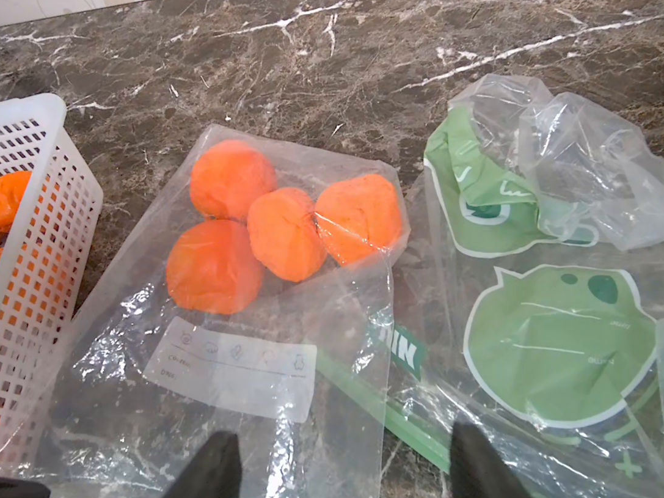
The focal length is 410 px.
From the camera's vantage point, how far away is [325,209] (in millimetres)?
309

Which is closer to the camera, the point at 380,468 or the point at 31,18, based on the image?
the point at 380,468

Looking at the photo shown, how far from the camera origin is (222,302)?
0.328m

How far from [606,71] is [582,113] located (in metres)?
0.147

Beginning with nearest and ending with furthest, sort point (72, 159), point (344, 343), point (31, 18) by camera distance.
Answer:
1. point (344, 343)
2. point (72, 159)
3. point (31, 18)

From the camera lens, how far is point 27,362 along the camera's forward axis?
0.339 meters

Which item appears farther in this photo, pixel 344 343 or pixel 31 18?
pixel 31 18

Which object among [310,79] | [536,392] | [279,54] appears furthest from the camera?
[279,54]

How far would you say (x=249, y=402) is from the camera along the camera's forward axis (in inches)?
12.89

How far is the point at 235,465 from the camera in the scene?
9.8 cm

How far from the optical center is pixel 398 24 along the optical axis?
17.93 inches

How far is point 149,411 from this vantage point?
34.7cm

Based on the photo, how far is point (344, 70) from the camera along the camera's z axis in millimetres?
447

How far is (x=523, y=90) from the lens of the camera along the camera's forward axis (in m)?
0.288

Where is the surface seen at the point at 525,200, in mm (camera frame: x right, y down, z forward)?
(148, -36, 307)

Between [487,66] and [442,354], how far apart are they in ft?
0.890

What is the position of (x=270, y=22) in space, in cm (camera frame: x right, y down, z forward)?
(-8.0, -27.7, 51.8)

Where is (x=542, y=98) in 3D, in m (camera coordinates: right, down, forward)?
(0.154, -0.103, 0.287)

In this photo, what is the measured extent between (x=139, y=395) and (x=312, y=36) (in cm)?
40.2

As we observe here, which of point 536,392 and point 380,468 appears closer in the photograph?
point 536,392

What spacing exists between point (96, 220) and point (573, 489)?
1.517 feet

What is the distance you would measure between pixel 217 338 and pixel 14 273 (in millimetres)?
161

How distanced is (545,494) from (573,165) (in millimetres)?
195
